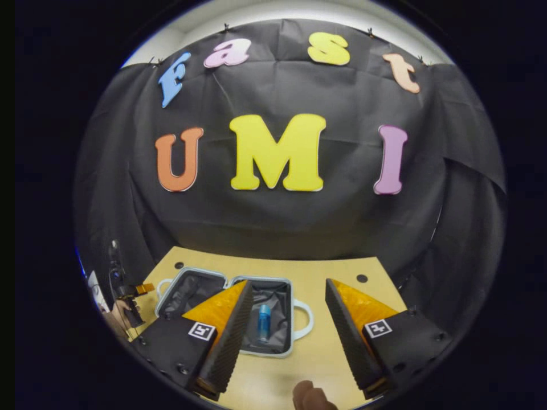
Q1. How far is the point at column 208, row 279 from me, looking through this camera? A rough figure will do. Say it as you would aloud.
A1. twenty-five inches

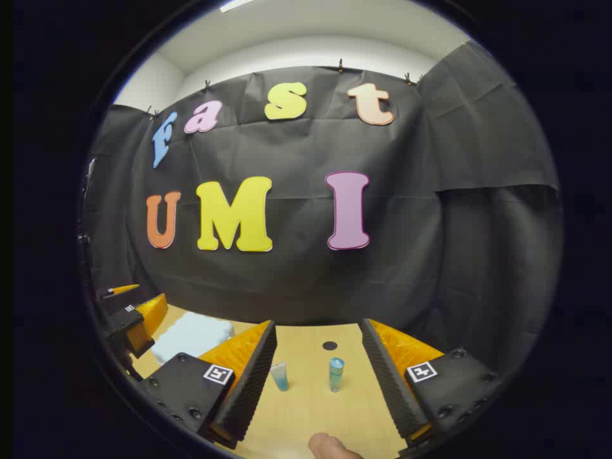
Q2. How far is the blue-capped bottle at column 336, row 373 from me, looking through this camera? A rough figure will do. Say it as you would aloud.
A2. fifteen inches

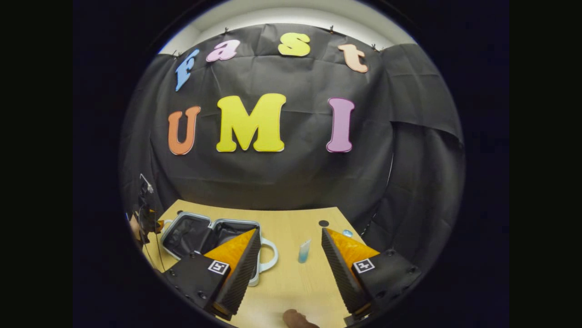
Q3. How far is the point at column 206, row 153 from me, looking through this camera? A rough figure will do. Say it as you would aloud.
A3. twenty-nine inches

